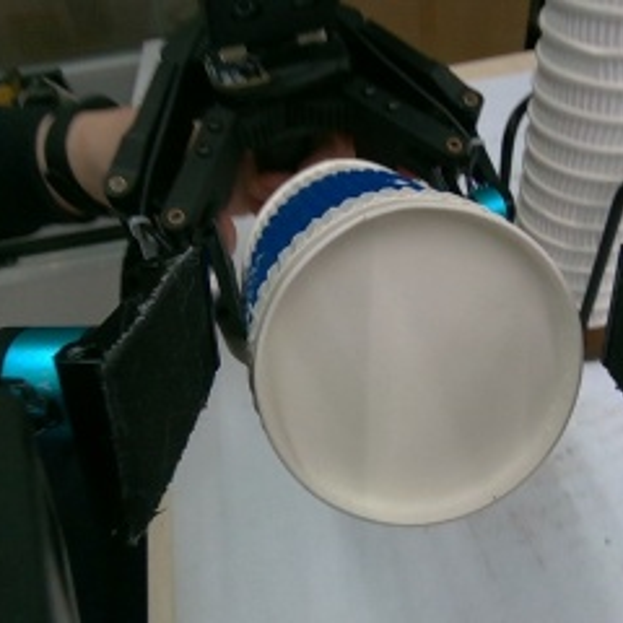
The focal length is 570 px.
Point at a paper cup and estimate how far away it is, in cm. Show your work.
Pixel: (416, 375)
Opposite edges: (342, 507), (458, 198)
Span in pixels = sqrt((458 - 342)**2 + (507 - 198)**2) = 330 px
Real span ~ 5.7 cm
Distance = focal length * real span / span in pixels = 570 * 5.7 / 330 = 9.8 cm
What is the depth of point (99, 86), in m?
2.20
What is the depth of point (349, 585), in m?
0.26
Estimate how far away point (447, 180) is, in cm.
18.8
